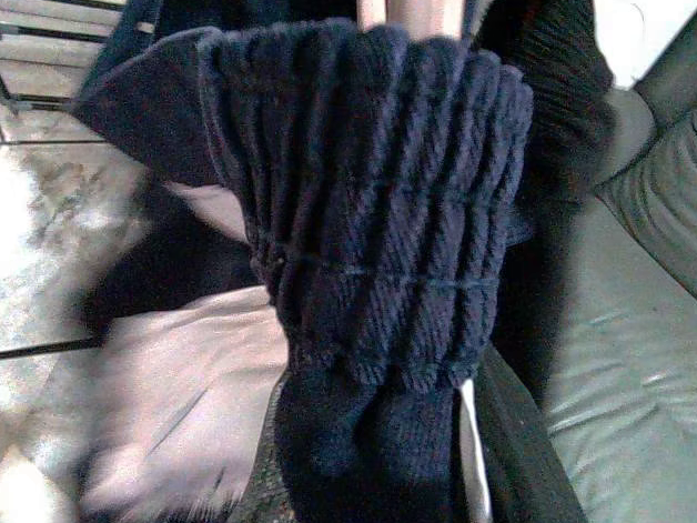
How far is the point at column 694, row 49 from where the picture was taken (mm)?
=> 841 mm
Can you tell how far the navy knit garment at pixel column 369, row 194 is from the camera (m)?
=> 0.060 m
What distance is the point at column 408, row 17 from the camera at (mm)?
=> 71 mm
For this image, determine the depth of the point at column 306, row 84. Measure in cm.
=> 6.0 cm
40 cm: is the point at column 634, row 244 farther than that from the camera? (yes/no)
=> yes
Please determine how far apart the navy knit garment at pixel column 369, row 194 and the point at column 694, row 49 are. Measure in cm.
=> 109.1 cm
